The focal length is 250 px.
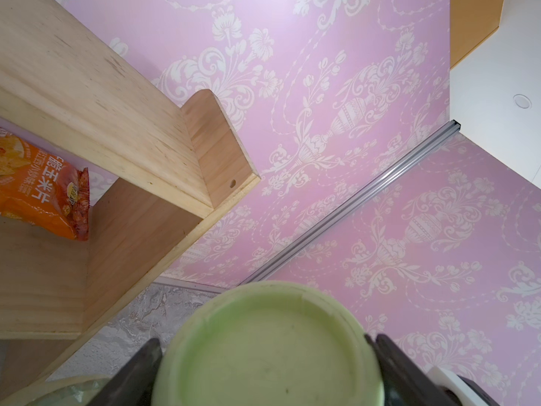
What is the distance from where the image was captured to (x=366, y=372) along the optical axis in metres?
0.08

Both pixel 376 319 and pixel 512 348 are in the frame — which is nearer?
pixel 512 348

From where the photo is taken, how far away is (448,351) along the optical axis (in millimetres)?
638

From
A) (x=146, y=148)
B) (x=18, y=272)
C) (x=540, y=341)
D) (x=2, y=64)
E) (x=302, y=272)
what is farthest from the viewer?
(x=302, y=272)

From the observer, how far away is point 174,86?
1.375 ft

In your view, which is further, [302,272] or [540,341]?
[302,272]

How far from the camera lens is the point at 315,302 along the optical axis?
0.10 metres

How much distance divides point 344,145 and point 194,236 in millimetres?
552

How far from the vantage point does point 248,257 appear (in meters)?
0.89

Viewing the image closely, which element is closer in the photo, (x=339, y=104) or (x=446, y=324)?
(x=339, y=104)

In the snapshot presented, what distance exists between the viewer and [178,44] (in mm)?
383

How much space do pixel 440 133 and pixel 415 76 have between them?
280mm

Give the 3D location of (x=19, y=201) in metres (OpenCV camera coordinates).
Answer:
(-0.282, -0.001, 0.279)

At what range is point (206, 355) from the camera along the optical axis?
0.10m

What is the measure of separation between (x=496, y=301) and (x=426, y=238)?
20.5 centimetres

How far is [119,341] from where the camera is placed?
52.4 centimetres

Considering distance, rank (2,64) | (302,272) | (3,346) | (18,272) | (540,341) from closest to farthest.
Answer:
(2,64)
(18,272)
(3,346)
(540,341)
(302,272)

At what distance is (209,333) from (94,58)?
0.850ft

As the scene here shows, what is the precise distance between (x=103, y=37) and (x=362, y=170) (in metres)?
0.71

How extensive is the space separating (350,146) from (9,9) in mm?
665

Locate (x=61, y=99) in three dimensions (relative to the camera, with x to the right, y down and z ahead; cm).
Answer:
(-13.1, -6.0, 15.6)

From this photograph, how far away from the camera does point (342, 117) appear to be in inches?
24.48

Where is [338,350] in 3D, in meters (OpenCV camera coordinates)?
(0.025, 0.052, 0.094)
